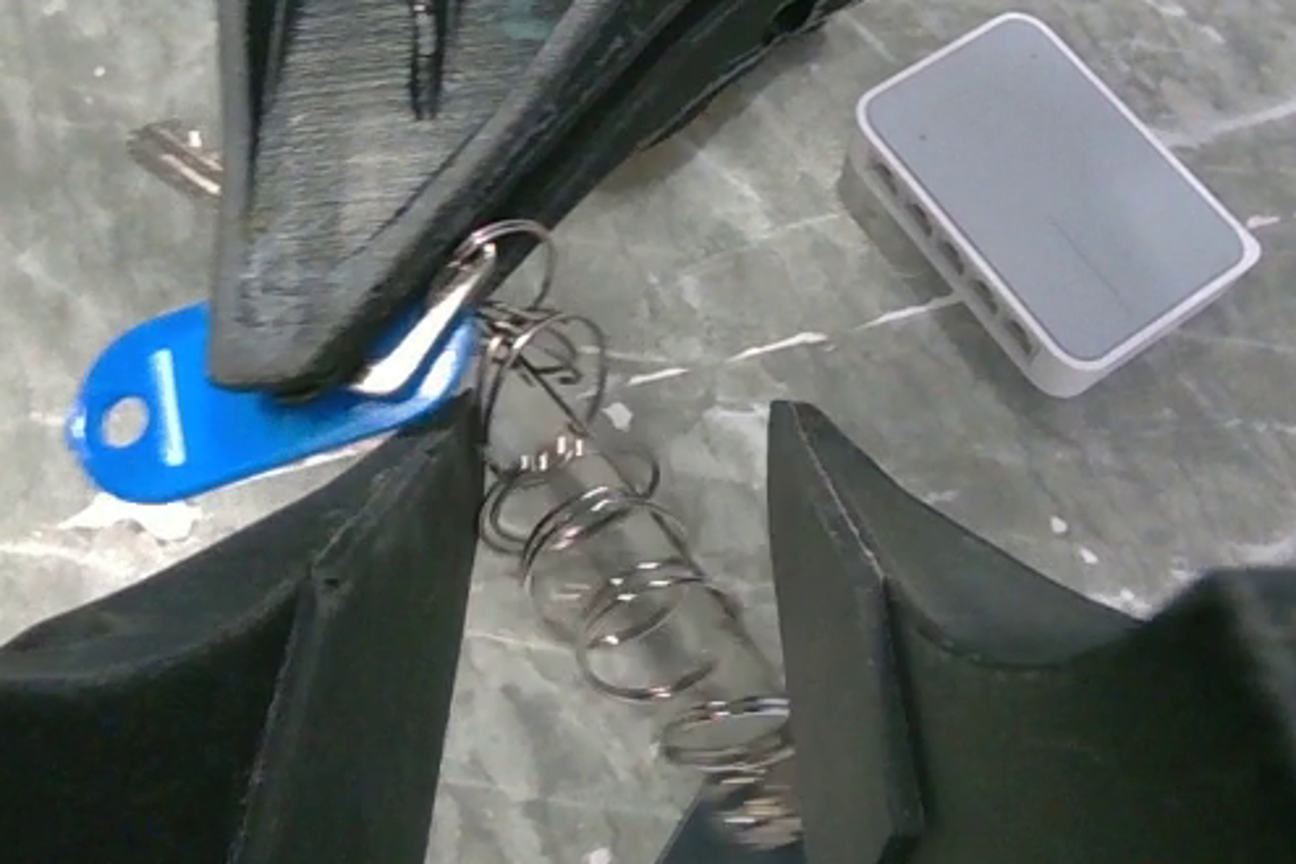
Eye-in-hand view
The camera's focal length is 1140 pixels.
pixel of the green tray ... Not in the image
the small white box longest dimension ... 105 mm
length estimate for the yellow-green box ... Can't see any yellow-green box
